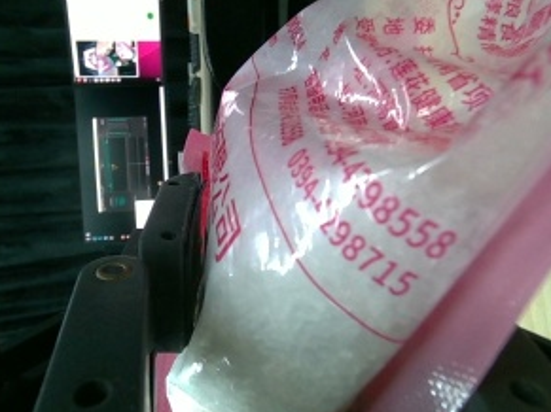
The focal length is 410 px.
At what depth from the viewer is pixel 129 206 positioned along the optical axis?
1.837m

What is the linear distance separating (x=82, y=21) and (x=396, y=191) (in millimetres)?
2167

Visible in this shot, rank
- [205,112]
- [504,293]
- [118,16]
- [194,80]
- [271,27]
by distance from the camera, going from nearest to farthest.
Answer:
1. [504,293]
2. [271,27]
3. [205,112]
4. [194,80]
5. [118,16]

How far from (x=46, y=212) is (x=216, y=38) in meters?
1.466

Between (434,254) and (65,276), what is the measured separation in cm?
236.9

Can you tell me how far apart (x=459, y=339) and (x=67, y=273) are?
2360 millimetres

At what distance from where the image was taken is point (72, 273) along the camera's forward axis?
2101 millimetres

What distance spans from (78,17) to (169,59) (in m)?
0.467

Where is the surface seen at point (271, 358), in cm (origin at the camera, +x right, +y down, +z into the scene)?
(-0.1, 2.8, 7.4)

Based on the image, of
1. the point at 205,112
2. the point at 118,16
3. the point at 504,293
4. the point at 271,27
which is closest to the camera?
the point at 504,293

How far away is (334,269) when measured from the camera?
0.068 metres

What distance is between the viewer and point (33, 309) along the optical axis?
2.084 meters

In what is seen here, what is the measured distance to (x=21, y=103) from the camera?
1.999 metres

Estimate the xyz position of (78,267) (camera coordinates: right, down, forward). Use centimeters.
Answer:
(-105.9, 33.2, 210.2)

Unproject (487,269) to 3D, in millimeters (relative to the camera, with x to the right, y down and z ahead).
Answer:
(31, 9, 64)

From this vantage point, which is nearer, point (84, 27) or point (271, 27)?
point (271, 27)

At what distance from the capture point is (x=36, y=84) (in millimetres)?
2003

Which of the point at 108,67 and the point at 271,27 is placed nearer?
the point at 271,27

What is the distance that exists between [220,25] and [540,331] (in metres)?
1.113

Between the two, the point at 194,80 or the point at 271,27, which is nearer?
the point at 271,27

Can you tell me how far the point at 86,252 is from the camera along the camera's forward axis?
2.101 metres

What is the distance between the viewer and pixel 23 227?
2.048m

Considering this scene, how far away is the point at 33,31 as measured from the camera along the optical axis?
1.984 metres
